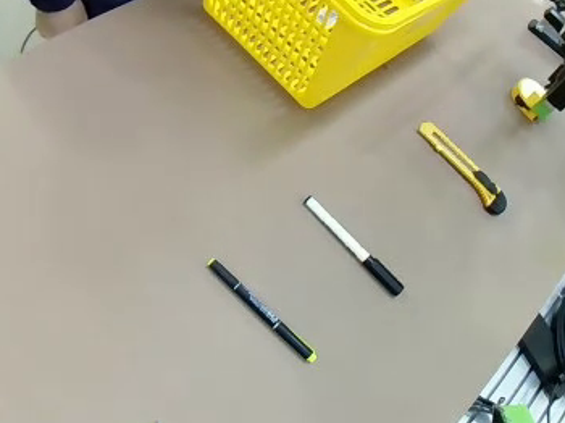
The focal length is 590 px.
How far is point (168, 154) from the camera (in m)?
0.577
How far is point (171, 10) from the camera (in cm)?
65.1
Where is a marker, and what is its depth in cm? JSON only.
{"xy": [375, 267], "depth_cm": 59.4}
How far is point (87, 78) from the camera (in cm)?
58.1
